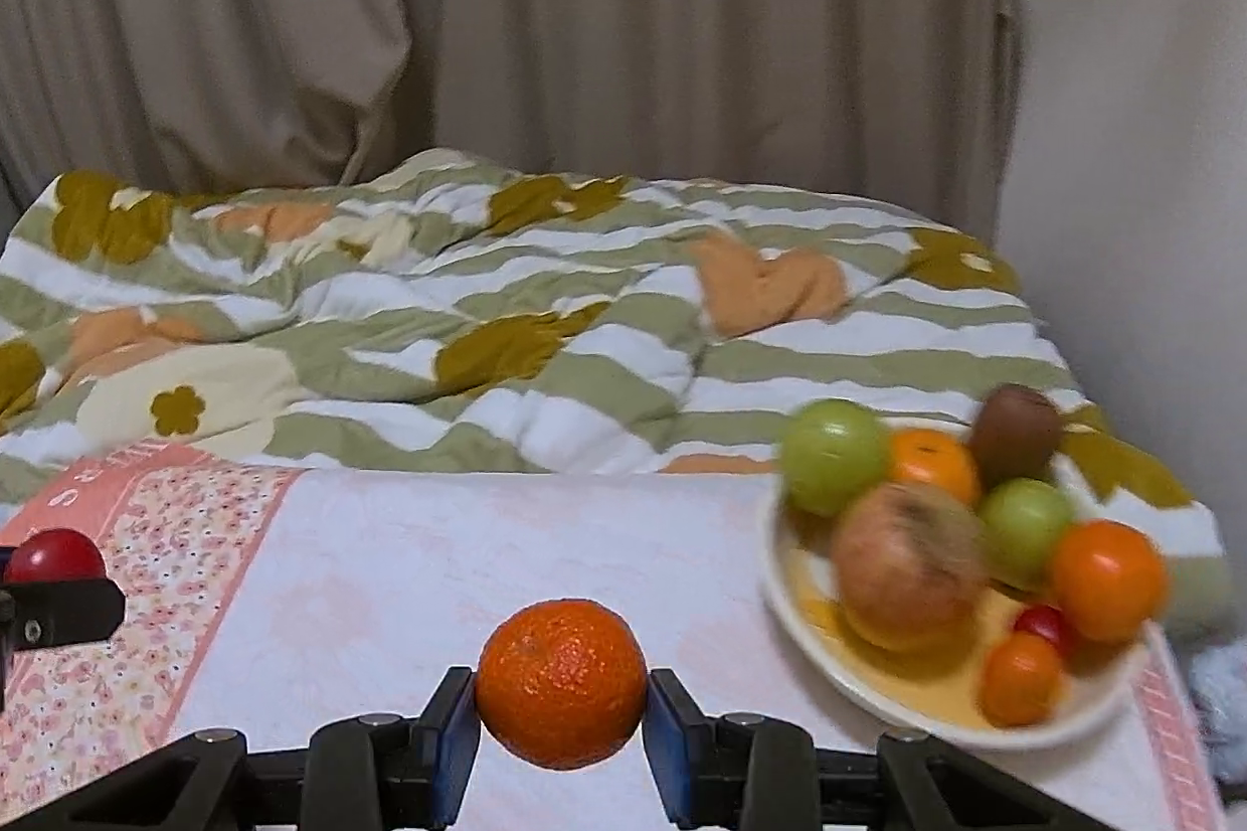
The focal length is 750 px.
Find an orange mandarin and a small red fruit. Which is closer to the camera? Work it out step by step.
Orange mandarin: pixel (562, 681), depth ≈ 13.0 cm
Small red fruit: pixel (1045, 621), depth ≈ 27.7 cm
Compare the depths: 13.0 < 27.7
Closer to the camera: orange mandarin
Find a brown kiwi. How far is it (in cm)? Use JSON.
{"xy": [1015, 432], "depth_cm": 31.8}
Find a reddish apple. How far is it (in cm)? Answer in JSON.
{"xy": [907, 556], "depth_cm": 26.6}
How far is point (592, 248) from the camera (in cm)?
101.5
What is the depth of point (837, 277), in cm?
89.4
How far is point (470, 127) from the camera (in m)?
1.307
